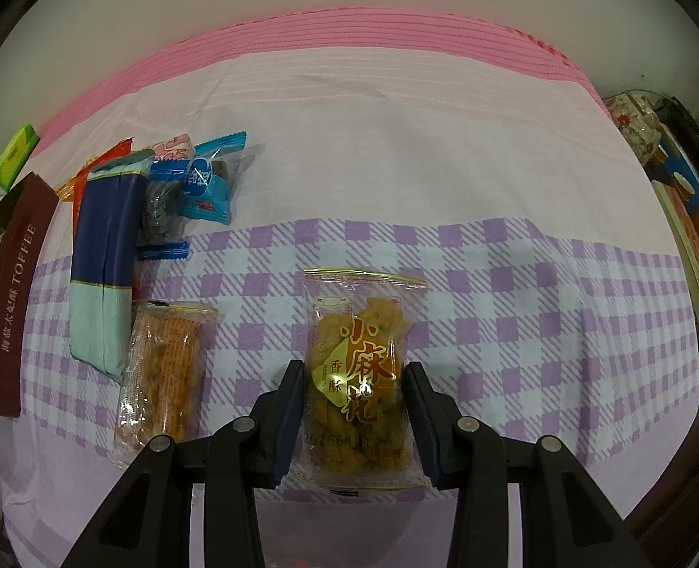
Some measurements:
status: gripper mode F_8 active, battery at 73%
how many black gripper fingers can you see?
two fingers
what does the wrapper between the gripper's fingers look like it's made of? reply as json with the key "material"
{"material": "clear plastic"}
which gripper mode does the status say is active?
the active gripper mode is F_8.
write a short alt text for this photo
a black two-fingered gripper reaches around a wrapped snack on a covered table, with other packets off to the left.
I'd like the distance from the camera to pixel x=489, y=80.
Pixel x=489, y=80 sits 22.7 cm from the camera.
